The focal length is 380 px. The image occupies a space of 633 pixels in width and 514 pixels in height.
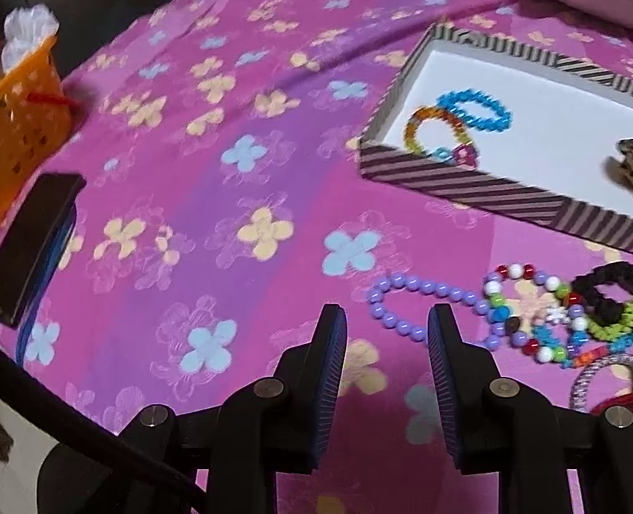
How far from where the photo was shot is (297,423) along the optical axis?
0.253ft

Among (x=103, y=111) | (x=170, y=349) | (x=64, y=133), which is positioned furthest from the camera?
(x=103, y=111)

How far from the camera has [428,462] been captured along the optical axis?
6.92 inches

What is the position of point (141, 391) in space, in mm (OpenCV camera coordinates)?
(-113, 86, 215)

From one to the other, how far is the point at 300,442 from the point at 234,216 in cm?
22.6

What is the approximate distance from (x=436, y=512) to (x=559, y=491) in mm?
150

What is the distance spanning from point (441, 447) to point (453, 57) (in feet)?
1.283

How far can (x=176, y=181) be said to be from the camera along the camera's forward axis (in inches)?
12.13

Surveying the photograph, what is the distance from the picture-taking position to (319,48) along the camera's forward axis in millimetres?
378

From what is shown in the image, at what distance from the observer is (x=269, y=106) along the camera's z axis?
1.139ft

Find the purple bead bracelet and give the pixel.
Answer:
[420,307]

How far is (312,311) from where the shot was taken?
0.234 m

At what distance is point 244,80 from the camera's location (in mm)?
365

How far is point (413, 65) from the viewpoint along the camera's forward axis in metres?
0.329

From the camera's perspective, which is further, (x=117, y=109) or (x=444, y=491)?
(x=117, y=109)

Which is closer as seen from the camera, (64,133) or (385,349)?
(385,349)

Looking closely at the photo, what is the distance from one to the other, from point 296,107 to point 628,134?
1.133 ft

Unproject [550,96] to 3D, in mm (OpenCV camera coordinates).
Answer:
(242, -167, 321)

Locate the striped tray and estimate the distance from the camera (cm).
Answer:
(538, 198), 22.1 cm
